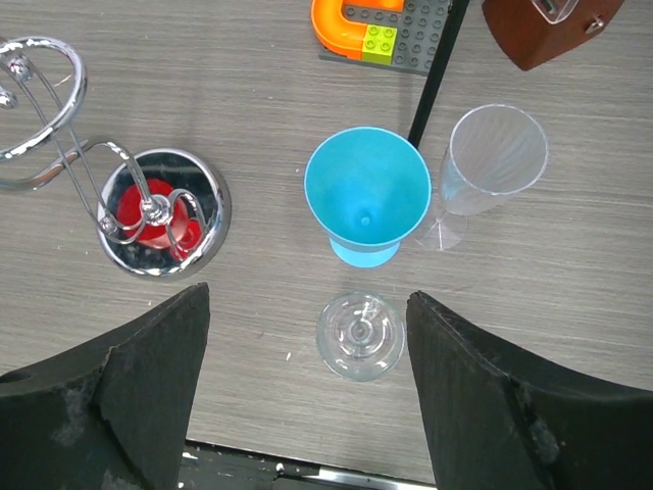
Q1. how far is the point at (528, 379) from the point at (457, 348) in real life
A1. approximately 2.3 cm

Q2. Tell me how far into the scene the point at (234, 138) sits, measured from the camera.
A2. approximately 48.7 cm

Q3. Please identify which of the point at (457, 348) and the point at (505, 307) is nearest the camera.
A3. the point at (457, 348)

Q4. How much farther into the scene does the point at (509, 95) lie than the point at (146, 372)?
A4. approximately 37.8 cm

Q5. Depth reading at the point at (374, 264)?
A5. approximately 45.1 cm

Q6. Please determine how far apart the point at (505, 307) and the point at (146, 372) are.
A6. approximately 40.7 cm

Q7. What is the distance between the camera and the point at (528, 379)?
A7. approximately 7.4 cm

